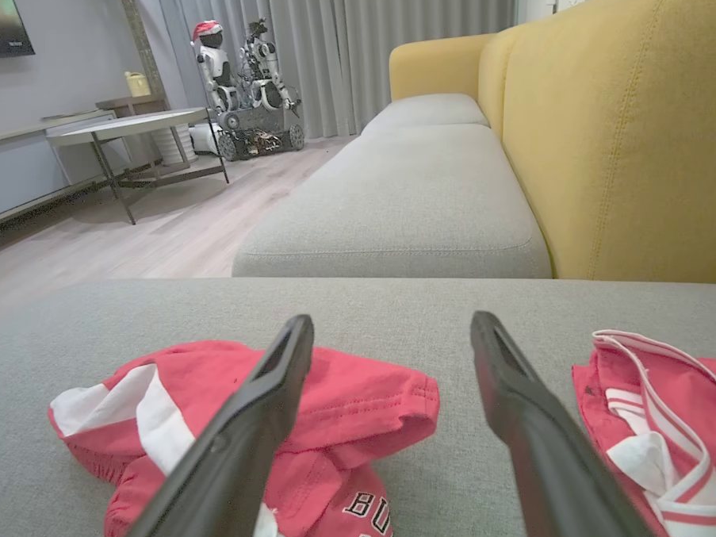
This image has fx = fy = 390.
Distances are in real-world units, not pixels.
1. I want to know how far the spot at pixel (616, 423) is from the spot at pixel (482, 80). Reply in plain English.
distance from the spot at pixel (616, 423) to the spot at pixel (482, 80) is roughly 2385 millimeters
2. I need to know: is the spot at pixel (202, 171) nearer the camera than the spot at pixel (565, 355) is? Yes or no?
no
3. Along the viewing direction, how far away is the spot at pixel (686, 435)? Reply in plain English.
From the lens, the spot at pixel (686, 435) is about 178 millimeters away.
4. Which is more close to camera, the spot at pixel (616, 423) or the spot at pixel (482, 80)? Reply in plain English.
Comparing the spot at pixel (616, 423) and the spot at pixel (482, 80), the smaller distance from the camera belongs to the spot at pixel (616, 423).
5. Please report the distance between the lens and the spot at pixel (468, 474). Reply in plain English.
Measured from the camera, the spot at pixel (468, 474) is 223 millimeters away.
